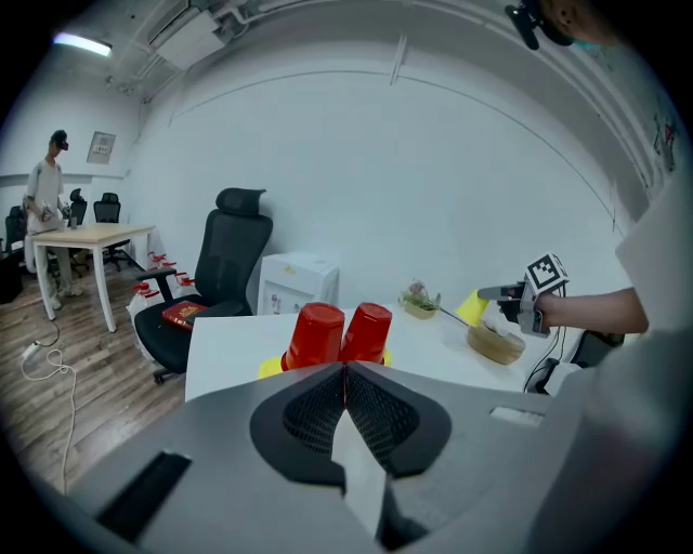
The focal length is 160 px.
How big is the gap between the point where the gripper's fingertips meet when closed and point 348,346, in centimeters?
10.9

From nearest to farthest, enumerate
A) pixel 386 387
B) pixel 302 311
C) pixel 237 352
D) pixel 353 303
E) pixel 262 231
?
pixel 386 387 < pixel 302 311 < pixel 237 352 < pixel 262 231 < pixel 353 303

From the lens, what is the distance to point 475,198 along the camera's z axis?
2.363 ft

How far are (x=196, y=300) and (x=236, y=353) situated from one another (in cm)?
93.7

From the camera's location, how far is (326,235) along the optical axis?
35.95 inches

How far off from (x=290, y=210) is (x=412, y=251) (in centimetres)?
74.5

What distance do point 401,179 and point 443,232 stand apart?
0.367 meters

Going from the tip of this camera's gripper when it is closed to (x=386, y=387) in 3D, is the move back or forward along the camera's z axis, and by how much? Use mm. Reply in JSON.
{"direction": "back", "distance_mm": 40}

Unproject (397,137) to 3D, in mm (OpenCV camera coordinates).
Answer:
(296, -788, 731)

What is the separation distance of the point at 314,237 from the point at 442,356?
0.835 meters

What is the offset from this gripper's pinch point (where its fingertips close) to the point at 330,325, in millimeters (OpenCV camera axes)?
(-22, -7, 46)

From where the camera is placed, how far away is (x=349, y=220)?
0.875m

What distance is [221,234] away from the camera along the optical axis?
829 millimetres

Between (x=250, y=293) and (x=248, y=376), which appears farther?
(x=250, y=293)

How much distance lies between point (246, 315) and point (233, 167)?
1.072 meters

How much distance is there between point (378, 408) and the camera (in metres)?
0.070

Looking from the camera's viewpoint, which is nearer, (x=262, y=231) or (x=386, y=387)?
(x=386, y=387)

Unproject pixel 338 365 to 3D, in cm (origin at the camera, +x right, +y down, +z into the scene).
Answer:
(-0.4, 5.7, 9.9)

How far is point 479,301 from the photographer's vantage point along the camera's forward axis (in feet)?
1.090

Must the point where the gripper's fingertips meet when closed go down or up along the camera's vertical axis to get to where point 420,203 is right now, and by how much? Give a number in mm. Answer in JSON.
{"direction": "up", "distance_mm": 449}

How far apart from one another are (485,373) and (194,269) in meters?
1.997

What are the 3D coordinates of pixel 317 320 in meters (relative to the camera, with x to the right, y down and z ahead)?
(-0.027, 0.042, 0.155)

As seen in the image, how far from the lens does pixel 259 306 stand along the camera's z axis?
73.9 centimetres

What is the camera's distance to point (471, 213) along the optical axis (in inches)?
29.24

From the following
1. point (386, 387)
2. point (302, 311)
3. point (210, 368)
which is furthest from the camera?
point (210, 368)

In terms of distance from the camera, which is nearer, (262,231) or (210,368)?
(210,368)

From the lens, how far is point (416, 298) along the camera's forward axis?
2.238 ft
